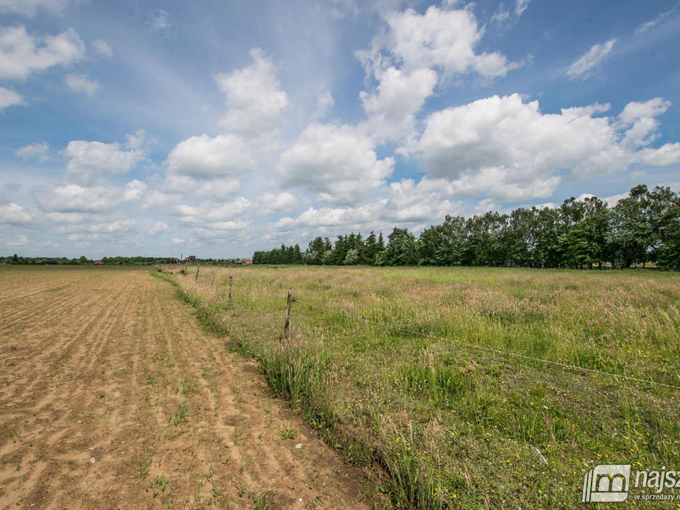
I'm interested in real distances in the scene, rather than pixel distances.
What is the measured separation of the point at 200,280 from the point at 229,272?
1988cm

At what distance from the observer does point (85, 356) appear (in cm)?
799

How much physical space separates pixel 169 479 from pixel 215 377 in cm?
317

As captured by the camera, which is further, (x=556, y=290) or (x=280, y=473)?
(x=556, y=290)

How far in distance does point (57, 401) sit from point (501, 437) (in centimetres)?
790

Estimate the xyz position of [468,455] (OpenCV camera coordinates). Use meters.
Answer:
(1.67, 2.59, 3.42)

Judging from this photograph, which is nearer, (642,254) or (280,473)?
(280,473)

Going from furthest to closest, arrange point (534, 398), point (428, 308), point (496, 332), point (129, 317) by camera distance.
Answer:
point (129, 317) > point (428, 308) > point (496, 332) > point (534, 398)

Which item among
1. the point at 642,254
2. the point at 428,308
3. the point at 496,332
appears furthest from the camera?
the point at 642,254

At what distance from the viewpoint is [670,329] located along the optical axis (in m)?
6.54

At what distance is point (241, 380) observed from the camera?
255 inches

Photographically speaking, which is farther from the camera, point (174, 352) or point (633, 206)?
point (633, 206)

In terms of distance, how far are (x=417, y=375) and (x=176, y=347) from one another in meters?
7.47

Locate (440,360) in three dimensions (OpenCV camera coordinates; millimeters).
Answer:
(2273, 2377, 5989)

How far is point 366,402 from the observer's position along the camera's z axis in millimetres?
4774

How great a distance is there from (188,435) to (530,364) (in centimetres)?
673

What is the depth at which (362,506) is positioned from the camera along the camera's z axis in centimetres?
310

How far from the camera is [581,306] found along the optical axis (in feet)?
30.4

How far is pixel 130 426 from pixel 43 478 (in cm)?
110

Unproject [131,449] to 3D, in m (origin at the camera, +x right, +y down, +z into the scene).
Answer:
(-2.99, 2.82, 4.09)

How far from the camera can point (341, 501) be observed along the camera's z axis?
315 centimetres

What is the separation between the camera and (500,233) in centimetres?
6736

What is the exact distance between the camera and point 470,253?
68720 millimetres
